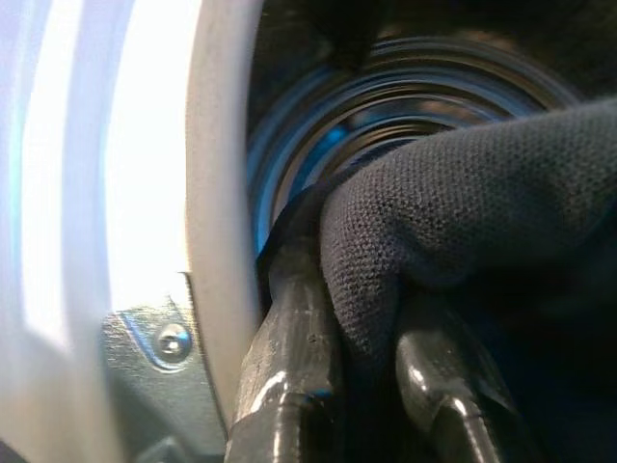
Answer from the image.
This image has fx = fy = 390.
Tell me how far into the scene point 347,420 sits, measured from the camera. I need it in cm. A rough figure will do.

roughly 6 centimeters

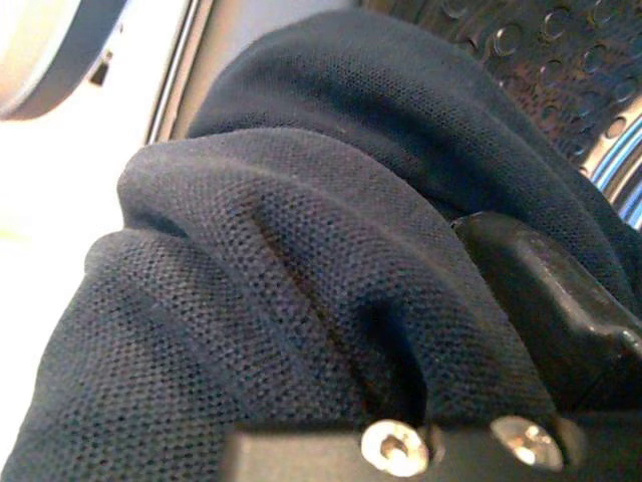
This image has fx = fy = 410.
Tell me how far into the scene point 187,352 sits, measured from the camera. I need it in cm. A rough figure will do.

roughly 6 centimeters

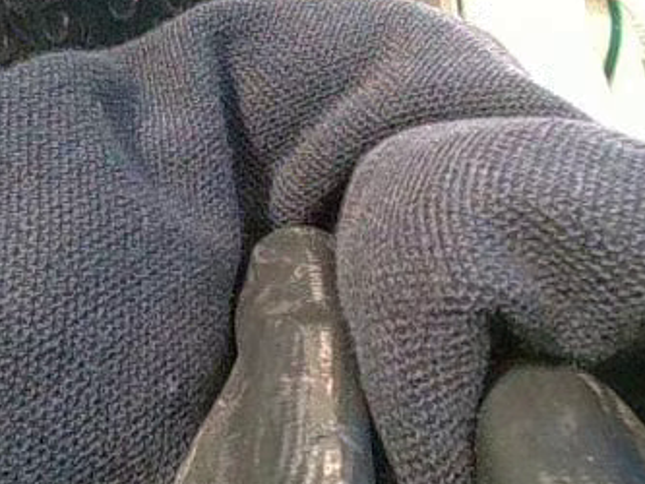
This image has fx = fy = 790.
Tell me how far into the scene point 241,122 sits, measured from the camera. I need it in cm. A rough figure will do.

roughly 10 centimeters

